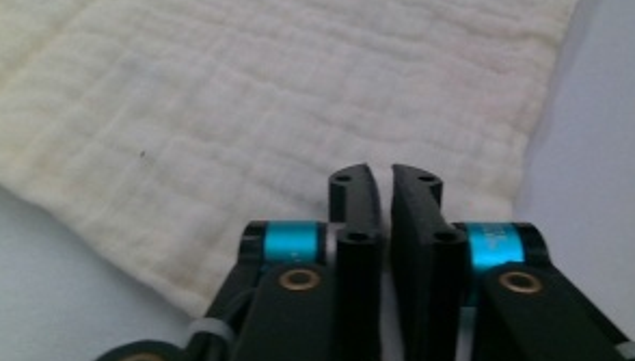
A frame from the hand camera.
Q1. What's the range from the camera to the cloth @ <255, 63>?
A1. 14.0 centimetres

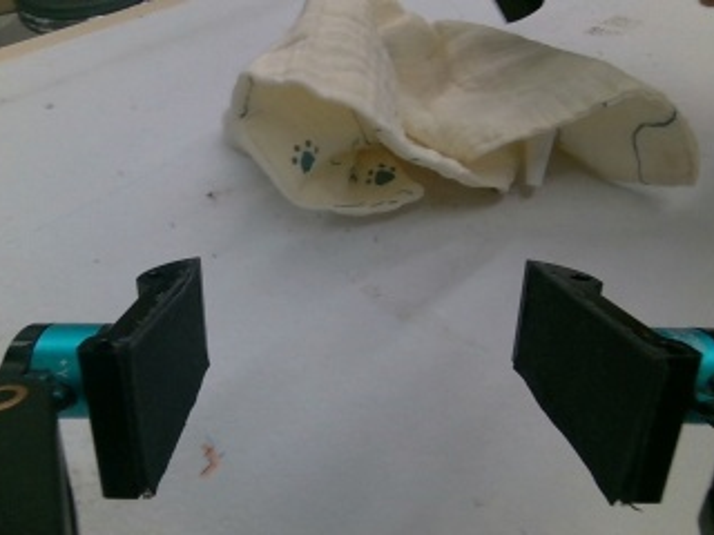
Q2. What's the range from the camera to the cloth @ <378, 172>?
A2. 24.6 centimetres

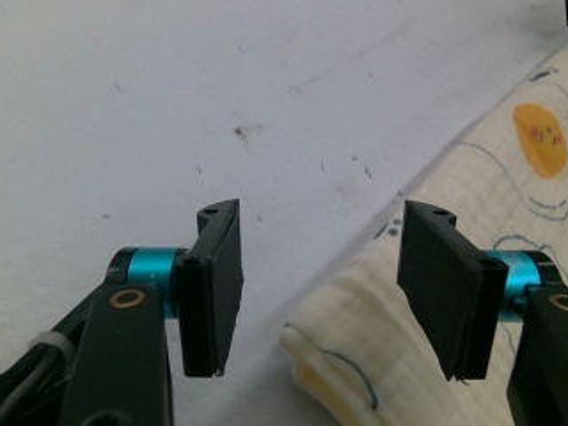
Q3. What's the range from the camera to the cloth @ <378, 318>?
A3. 11.2 centimetres

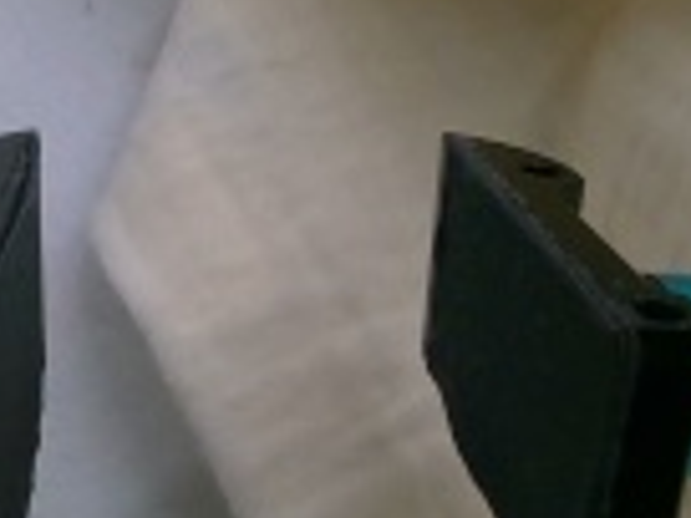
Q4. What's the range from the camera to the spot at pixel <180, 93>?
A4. 14.1 centimetres

